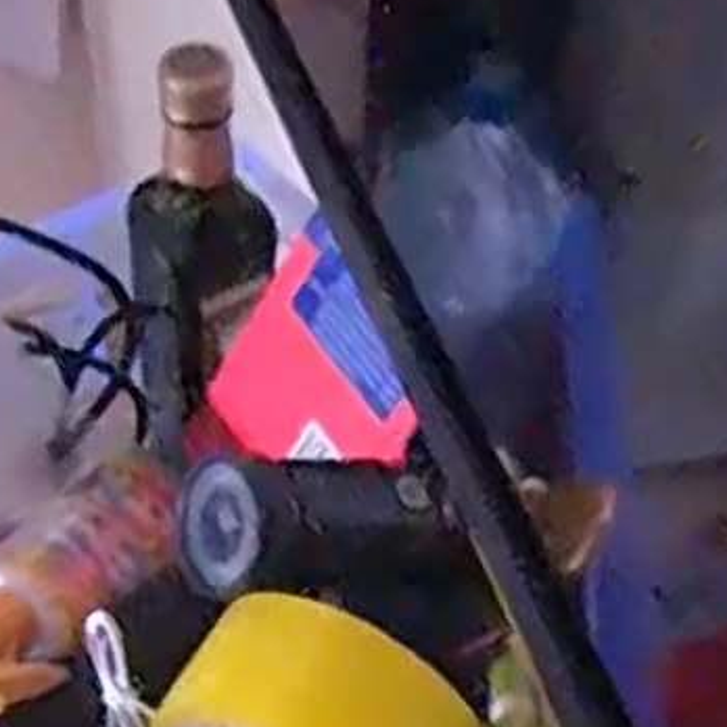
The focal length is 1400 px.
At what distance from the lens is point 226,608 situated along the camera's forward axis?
483 millimetres

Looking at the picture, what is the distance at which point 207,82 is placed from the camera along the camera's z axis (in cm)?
59.5

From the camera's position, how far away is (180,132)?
608 millimetres

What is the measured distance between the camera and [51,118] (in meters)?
1.73

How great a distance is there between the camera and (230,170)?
2.069 ft

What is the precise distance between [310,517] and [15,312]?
209 mm

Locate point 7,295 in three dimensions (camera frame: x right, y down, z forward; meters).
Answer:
(-0.160, -0.030, 0.629)

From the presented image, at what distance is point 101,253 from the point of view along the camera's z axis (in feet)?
2.13

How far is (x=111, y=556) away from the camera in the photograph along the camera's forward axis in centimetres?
59.4

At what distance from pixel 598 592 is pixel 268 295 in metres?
0.21

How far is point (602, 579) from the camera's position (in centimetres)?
52.1

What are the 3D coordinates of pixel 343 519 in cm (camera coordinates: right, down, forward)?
(-0.7, 5.7, 50.8)

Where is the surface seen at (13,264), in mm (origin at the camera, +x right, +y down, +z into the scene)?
(-156, -44, 623)

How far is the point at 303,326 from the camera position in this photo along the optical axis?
0.64 metres

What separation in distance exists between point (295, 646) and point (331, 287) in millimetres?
188

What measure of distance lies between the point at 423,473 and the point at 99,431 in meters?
0.21

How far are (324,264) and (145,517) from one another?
0.14m
